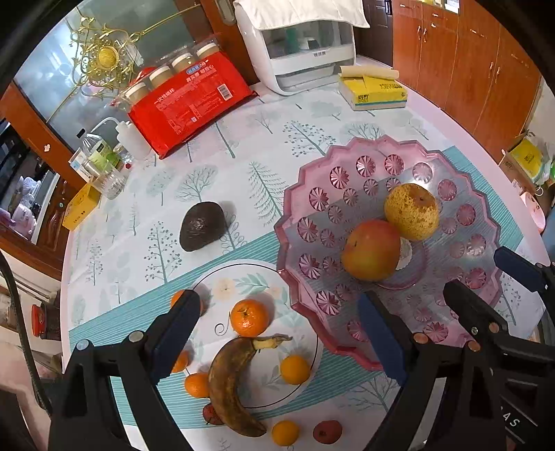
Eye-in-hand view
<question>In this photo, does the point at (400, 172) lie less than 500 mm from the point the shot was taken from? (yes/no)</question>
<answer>Yes</answer>
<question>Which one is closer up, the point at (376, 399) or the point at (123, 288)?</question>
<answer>The point at (376, 399)</answer>
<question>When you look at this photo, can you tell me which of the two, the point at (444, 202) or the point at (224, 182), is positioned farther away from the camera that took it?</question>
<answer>The point at (224, 182)</answer>
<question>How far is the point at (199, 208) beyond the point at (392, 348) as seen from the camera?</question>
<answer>212 mm</answer>
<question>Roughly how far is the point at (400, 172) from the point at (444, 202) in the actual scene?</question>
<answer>76 mm</answer>
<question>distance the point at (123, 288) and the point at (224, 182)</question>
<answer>278 mm</answer>
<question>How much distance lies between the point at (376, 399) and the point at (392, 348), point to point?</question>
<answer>188 mm</answer>
